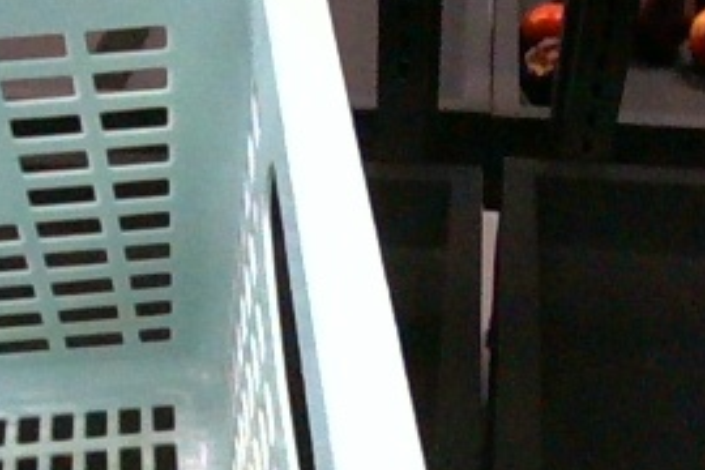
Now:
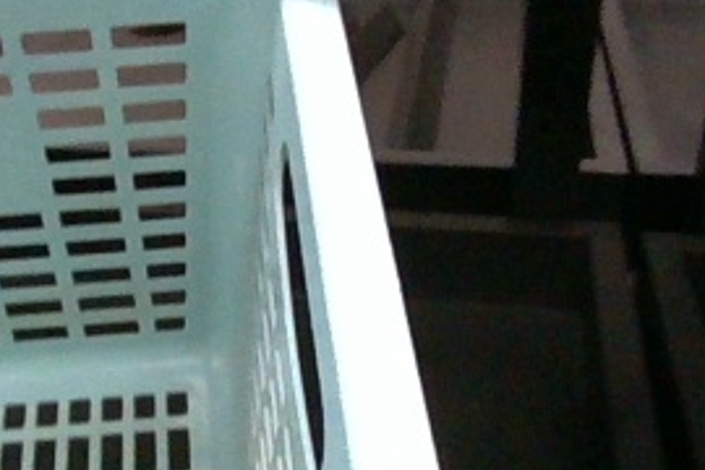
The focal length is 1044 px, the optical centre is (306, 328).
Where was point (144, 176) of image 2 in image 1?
[125, 185]
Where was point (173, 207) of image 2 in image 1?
[156, 217]
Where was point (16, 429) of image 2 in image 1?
out of view
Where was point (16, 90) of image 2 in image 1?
out of view
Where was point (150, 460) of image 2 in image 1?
out of view
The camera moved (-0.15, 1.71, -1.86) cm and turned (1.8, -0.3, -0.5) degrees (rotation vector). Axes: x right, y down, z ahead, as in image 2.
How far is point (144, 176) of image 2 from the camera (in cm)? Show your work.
In image 1: (125, 185)
Lens distortion: small
Without the rotation = (125, 185) rotated by (-1.8, 0.3, 0.5) degrees = (132, 217)
Parallax in y = 217 − 176 = 41 px
Pixels from centre = 217 − 328 = -111 px
Depth = (focal length × move down − pixels from centre × move ahead) / parallax = (1044 × 1.71 − (-111) × (-1.86)) / 41 = (1785.24 − 206.46) / 41 = 1578.78 / 41 = 38.5 cm
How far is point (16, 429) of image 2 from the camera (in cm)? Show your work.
In image 1: out of view, so can't triangulate
Depth by eye ≈ 42.7 cm
